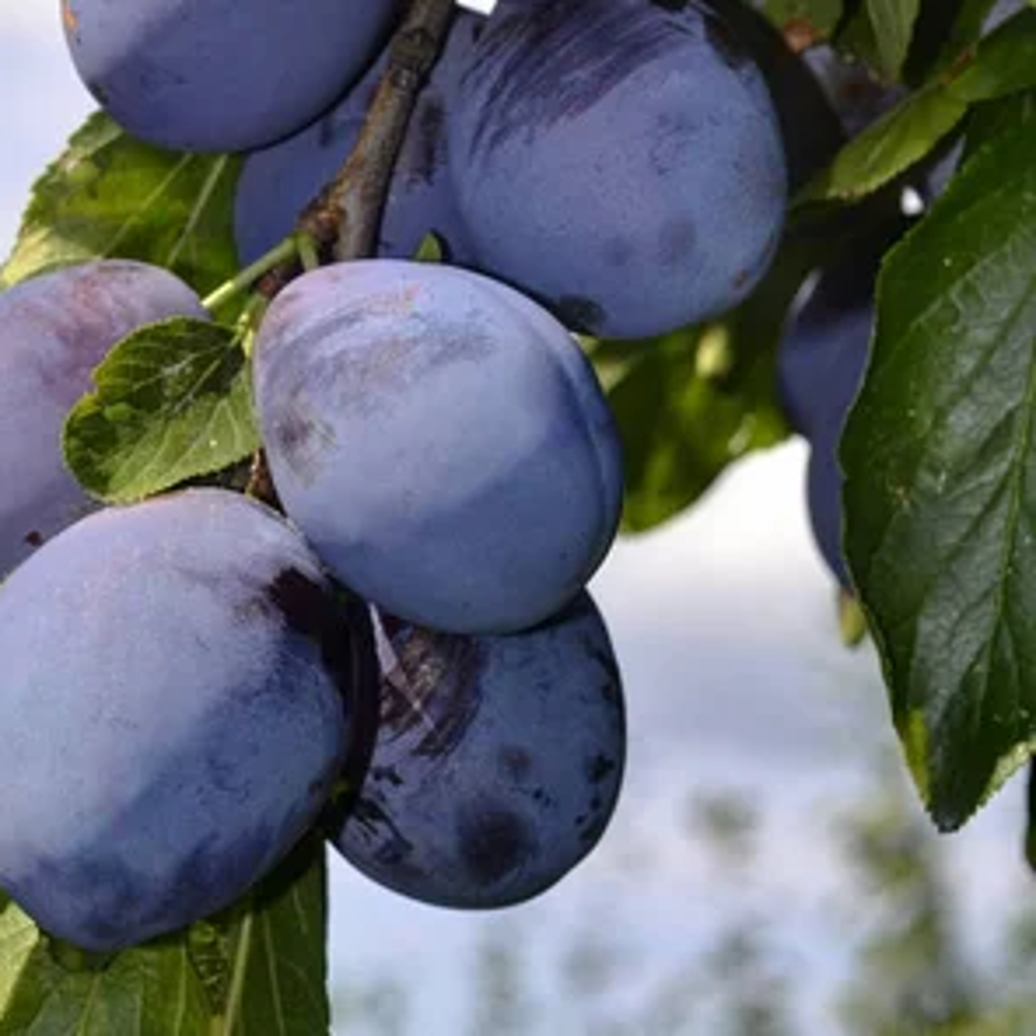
### Tell me the distance between the camera and the plum located at 155,715. Measure in mm.
roughly 399 millimetres

